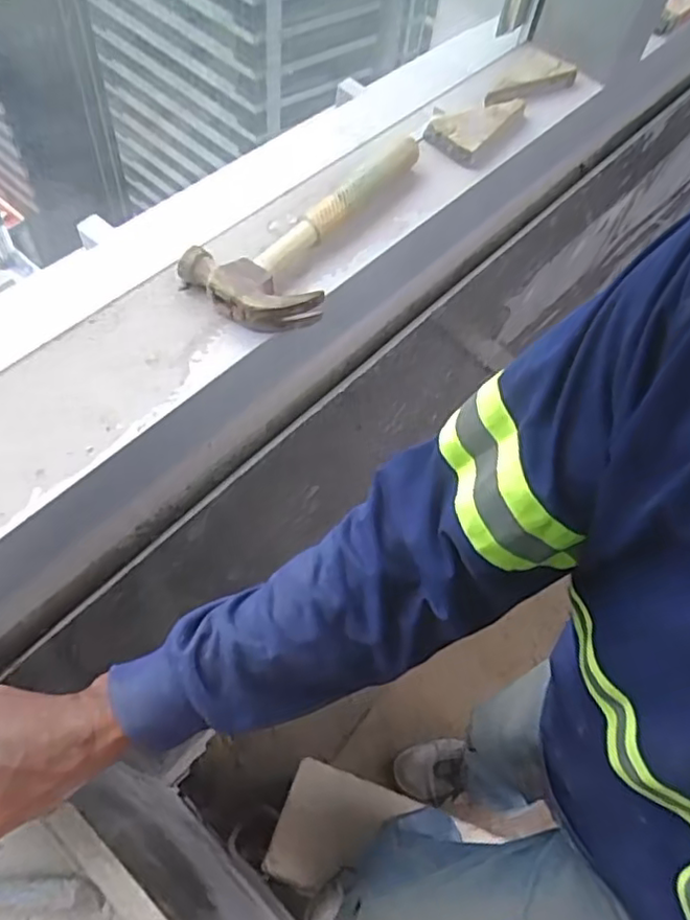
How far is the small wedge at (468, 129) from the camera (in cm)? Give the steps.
Edges: (423, 138), (524, 116)
Actual size across the view ≈ 11.1 cm
Size in the image = √((524 - 423)² + (138 - 116)²) = 103 px
Focal length ≈ 670 px
Depth = focal length × actual size / size in the image = 670 × 11.1 / 103 = 72.2 cm
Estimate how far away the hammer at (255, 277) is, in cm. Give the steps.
Edges: (178, 276), (419, 152)
Actual size across the view ≈ 24.5 cm
Size in the image = √((419 - 178)² + (276 - 152)²) = 271 px
Depth = focal length × actual size / size in the image = 670 × 24.5 / 271 = 60.6 cm
